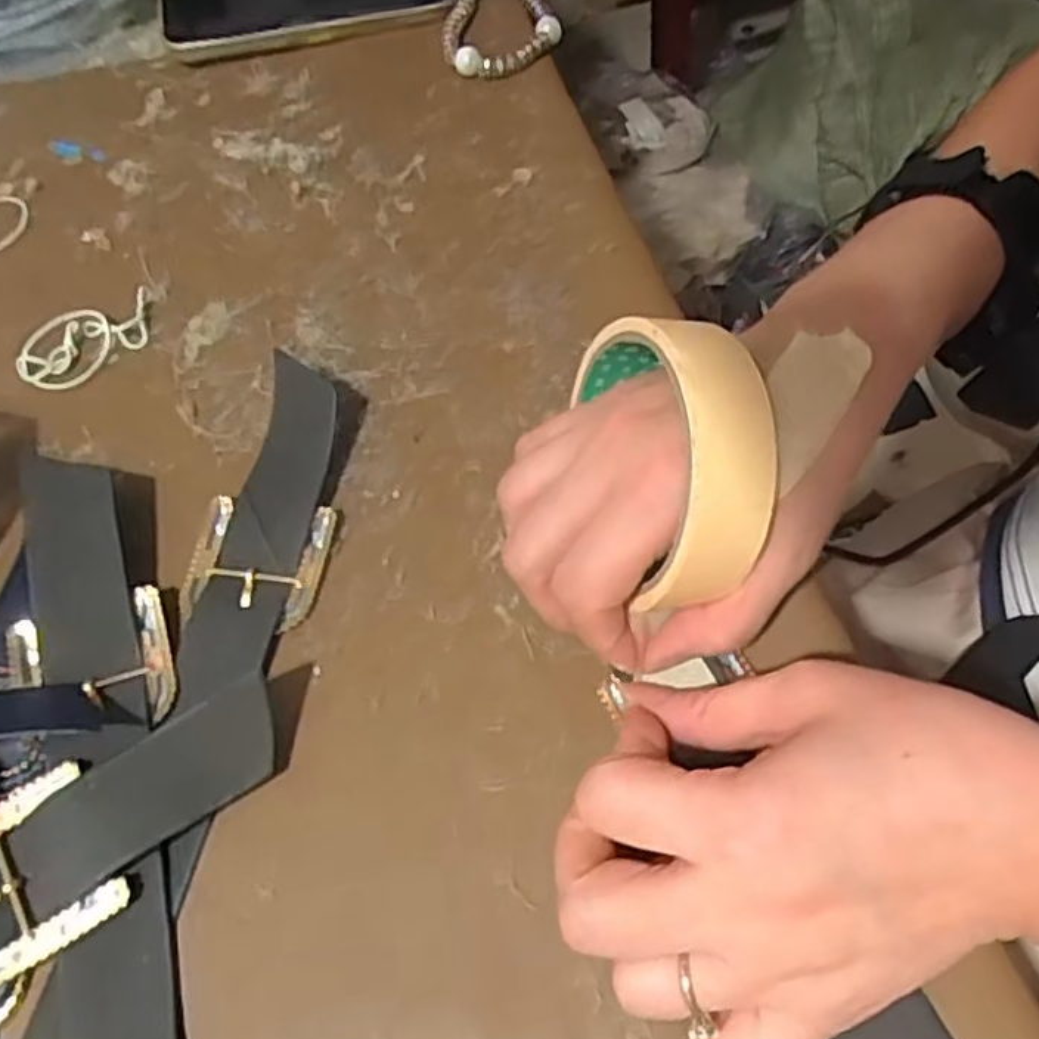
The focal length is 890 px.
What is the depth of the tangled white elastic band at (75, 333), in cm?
37.4
